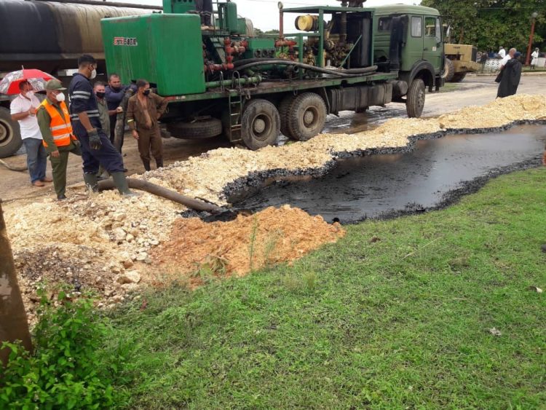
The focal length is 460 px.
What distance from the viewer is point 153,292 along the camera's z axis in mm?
4141

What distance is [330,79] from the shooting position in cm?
1127

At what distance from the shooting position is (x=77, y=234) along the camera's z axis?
16.6 feet

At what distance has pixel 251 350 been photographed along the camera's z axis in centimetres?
323

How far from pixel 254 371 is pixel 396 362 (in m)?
0.95

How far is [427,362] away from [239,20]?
8.78m

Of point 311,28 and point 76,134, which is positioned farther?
point 311,28

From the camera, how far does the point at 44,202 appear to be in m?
5.96

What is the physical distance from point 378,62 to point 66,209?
33.9 ft

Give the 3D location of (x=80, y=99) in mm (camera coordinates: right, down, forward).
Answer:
(-2471, -1355, 5902)

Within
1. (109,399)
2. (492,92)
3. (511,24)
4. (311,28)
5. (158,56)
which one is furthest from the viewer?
(511,24)

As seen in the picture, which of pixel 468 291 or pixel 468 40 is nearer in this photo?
pixel 468 291

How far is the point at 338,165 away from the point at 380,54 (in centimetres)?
586

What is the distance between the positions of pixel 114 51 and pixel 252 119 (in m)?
2.98

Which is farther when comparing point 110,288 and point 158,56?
point 158,56

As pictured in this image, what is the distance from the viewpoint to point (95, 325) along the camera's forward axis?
2.93 metres

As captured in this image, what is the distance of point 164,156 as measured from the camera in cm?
978

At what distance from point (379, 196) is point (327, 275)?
11.1 feet

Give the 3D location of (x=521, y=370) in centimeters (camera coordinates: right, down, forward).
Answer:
(162, 108, 301)

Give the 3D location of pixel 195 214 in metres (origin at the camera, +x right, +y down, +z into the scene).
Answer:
(-1.10, 0.13, 6.52)

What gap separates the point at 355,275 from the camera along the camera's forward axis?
424 cm

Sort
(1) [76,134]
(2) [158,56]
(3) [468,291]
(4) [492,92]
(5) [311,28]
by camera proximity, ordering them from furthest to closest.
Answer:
(4) [492,92] > (5) [311,28] > (2) [158,56] > (1) [76,134] > (3) [468,291]

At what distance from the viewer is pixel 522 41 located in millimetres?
31578
